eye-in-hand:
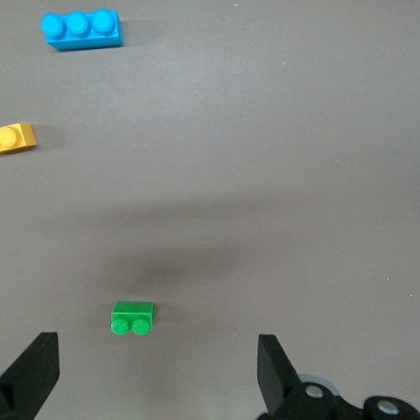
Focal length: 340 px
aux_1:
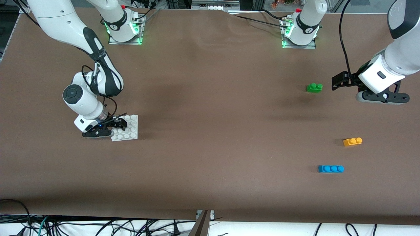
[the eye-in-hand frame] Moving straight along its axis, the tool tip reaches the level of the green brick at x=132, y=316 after 14.1 inches.
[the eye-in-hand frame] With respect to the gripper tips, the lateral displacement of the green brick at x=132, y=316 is 2.6 inches left.
